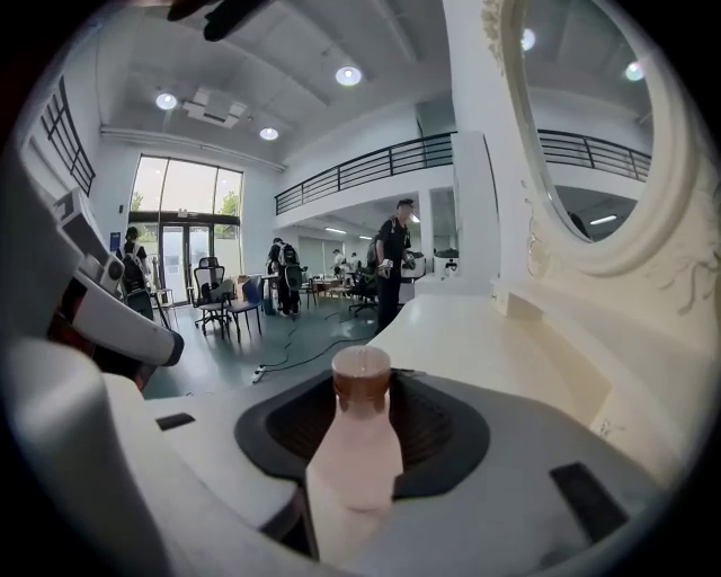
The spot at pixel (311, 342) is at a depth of 1.94 m.
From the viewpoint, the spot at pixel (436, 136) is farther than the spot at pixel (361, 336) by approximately 0.60 m.
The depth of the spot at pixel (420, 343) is 0.30 m.
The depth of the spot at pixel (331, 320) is 2.71 m.
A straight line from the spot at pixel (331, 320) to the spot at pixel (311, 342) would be 0.78 m long.
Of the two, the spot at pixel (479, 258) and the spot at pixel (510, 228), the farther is the spot at pixel (479, 258).
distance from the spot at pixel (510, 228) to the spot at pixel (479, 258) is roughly 0.33 m
